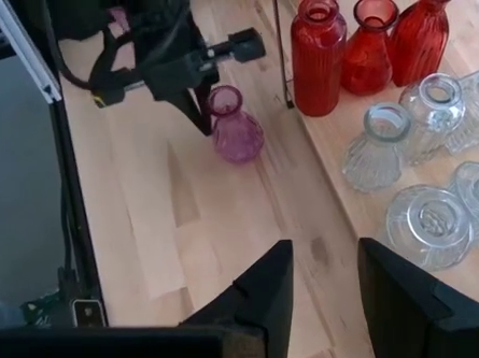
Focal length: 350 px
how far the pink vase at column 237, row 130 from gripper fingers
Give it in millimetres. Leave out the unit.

309

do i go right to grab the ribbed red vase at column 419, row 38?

yes

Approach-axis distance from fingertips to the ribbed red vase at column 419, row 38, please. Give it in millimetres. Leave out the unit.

318

